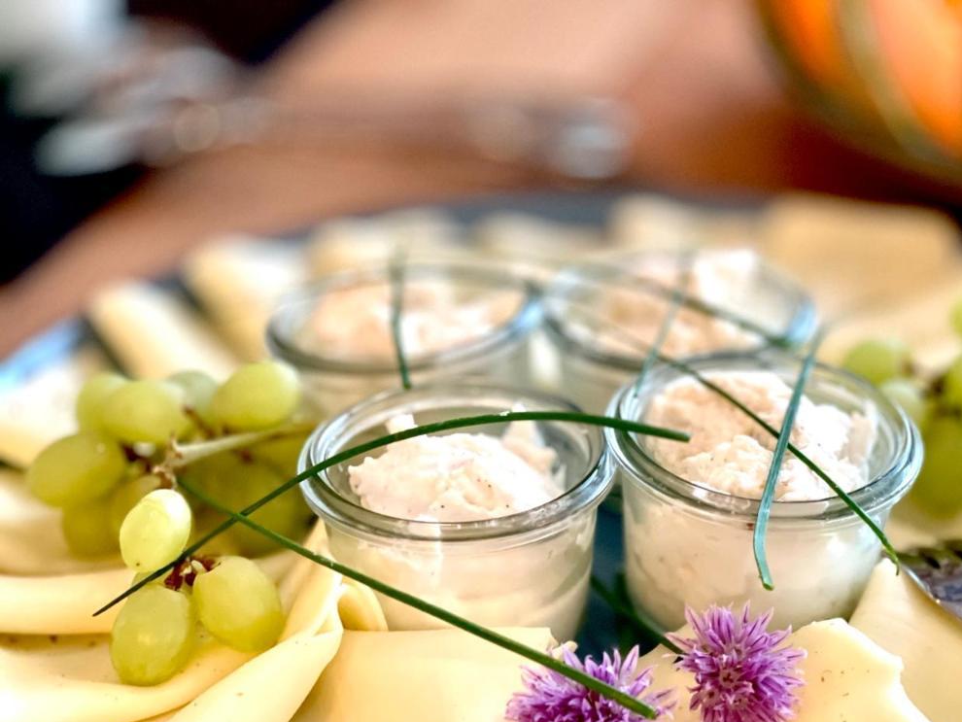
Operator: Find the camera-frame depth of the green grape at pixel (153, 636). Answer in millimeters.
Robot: 350
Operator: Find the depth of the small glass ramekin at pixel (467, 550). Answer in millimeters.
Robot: 353
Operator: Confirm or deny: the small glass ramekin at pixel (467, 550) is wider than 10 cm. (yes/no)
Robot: No
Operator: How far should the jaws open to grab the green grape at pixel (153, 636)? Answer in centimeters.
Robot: 1.7
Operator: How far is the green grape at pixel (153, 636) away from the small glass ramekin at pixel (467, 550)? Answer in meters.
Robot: 0.066
